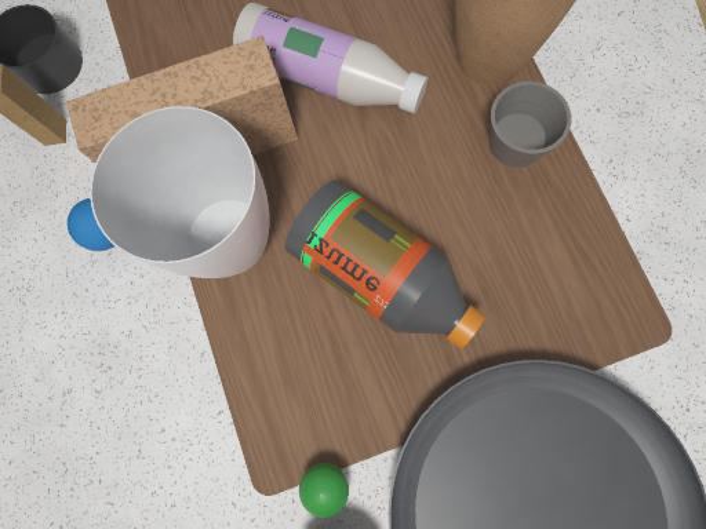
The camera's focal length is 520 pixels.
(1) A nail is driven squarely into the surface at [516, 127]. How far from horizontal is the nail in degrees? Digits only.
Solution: 90
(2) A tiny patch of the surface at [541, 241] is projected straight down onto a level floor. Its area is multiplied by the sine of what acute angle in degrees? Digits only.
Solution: 90
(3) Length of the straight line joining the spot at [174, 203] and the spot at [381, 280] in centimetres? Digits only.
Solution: 17.4
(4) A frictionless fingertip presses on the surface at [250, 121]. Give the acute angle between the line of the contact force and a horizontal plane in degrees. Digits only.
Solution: 0
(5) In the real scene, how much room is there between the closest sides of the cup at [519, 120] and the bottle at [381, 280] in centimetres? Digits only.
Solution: 9.6
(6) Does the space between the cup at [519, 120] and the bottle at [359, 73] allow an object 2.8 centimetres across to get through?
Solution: yes
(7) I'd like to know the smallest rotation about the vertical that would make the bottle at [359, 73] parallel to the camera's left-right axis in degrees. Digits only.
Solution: 23
